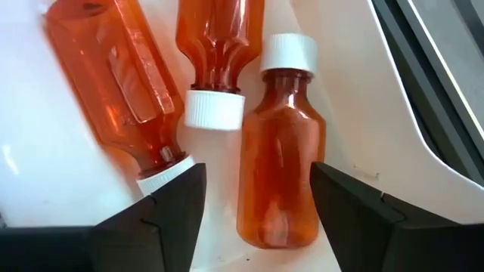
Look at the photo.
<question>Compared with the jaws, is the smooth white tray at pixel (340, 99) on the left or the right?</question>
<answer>right</answer>
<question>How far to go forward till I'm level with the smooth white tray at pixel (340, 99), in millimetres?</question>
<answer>39</answer>
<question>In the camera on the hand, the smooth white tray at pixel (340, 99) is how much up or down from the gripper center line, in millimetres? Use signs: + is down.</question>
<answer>-27</answer>
